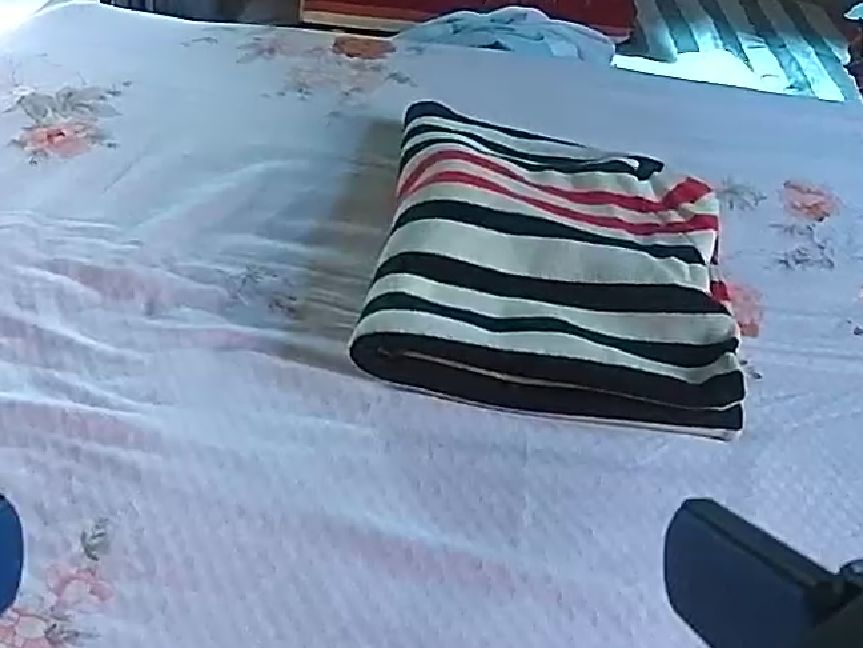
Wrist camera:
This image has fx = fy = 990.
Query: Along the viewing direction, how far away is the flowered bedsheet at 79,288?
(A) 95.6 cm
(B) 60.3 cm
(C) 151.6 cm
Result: (B)
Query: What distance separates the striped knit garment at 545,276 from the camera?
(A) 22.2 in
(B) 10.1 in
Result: (A)
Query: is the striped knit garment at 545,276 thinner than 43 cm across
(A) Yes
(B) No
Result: (A)
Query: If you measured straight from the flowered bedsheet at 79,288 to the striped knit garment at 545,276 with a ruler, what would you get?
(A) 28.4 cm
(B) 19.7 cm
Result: (A)
